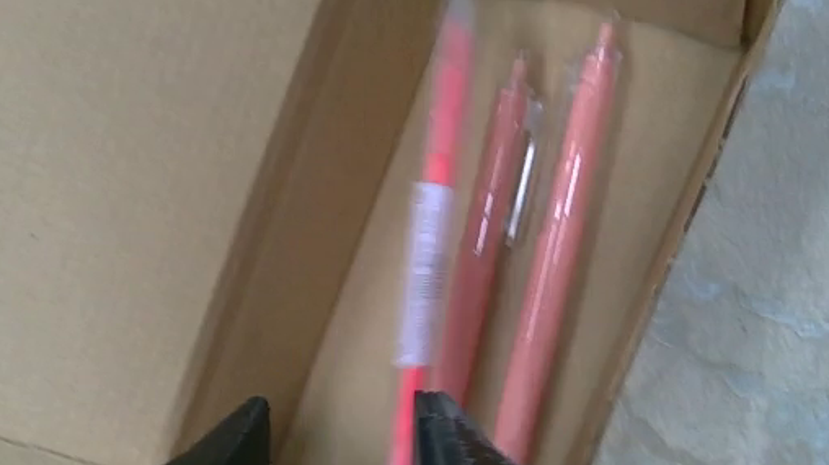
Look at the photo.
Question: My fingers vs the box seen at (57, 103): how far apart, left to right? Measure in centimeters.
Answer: Left by 7.4 cm.

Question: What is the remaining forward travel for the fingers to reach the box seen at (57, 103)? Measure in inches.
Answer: 2.8 in.

